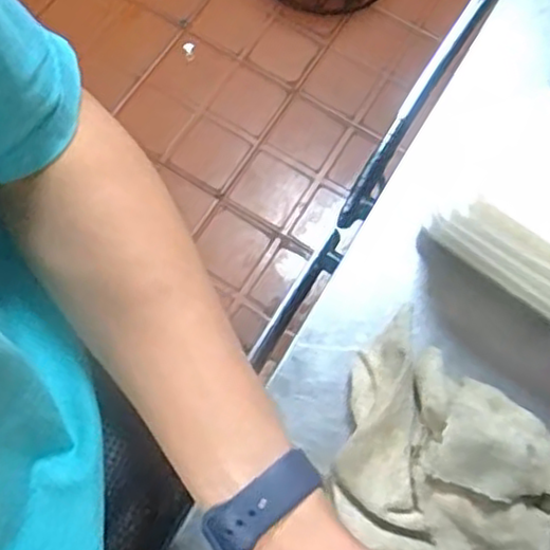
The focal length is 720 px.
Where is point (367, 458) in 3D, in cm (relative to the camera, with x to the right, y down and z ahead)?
(7.1, 13.6, 57.4)

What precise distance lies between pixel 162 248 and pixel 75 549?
14.9cm

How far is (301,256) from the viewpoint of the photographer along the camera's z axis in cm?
146.4

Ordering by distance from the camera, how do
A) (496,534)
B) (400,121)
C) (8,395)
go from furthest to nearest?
(400,121), (496,534), (8,395)

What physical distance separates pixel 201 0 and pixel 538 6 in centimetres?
108.7

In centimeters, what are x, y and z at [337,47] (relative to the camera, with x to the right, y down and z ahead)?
(14.4, -52.3, 158.6)

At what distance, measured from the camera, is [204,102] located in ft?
5.109

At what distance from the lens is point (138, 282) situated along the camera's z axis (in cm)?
36.4

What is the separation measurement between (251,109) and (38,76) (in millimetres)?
1250

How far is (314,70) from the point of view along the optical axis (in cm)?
157.7

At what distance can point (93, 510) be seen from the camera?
0.387 m

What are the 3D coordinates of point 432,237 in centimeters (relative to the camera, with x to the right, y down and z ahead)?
(13.6, -3.4, 61.9)

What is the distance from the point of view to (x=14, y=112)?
1.057 feet

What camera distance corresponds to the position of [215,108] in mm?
1548

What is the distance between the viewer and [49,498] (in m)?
0.379

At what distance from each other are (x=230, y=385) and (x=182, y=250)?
72 millimetres

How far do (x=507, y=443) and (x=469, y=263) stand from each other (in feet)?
0.479

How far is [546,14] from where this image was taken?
0.719 meters

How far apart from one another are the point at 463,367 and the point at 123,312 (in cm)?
35.4

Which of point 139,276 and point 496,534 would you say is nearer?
point 139,276

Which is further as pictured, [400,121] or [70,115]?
[400,121]

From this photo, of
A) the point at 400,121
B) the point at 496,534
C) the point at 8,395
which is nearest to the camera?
the point at 8,395
